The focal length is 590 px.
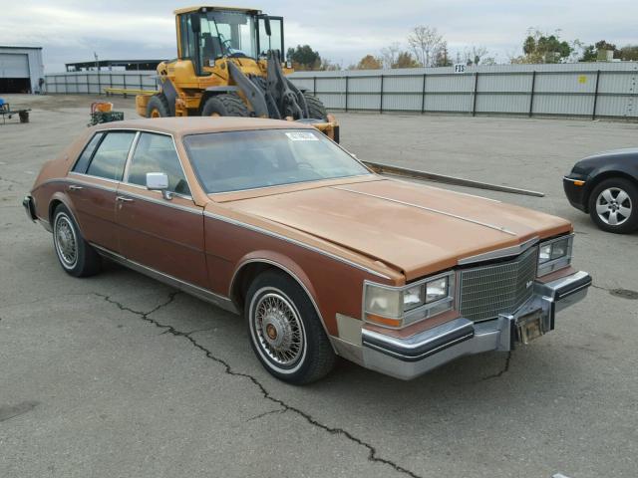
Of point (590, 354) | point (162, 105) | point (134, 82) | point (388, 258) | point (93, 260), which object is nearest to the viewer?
point (388, 258)

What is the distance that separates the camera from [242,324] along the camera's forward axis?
14.9 ft

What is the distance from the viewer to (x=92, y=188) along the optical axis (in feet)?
16.9

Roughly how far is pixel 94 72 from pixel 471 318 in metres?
59.5

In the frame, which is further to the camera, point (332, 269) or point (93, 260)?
point (93, 260)

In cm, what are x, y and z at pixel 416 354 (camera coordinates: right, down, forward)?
(47, 56, 287)

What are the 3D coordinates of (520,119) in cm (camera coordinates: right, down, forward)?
(981, -583, 2888)

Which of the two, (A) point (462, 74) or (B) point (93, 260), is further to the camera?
(A) point (462, 74)

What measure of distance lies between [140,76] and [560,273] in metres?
51.0

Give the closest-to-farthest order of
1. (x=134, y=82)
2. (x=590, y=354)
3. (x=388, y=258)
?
(x=388, y=258) < (x=590, y=354) < (x=134, y=82)

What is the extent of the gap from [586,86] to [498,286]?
27.9 metres

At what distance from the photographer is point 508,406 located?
11.0 ft

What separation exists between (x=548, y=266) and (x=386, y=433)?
1.53m

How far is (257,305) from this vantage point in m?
3.68

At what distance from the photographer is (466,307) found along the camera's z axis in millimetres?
3180

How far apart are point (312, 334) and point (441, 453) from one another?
0.92 m

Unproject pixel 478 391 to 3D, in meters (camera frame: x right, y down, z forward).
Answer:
(0.94, 0.90, 3.51)

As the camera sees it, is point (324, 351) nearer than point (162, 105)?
Yes

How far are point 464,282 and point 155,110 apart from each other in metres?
15.5

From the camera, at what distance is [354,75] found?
36.6 m

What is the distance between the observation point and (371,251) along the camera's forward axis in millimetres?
3053

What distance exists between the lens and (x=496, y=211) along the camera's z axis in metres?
3.91

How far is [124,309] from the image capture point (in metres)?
4.86
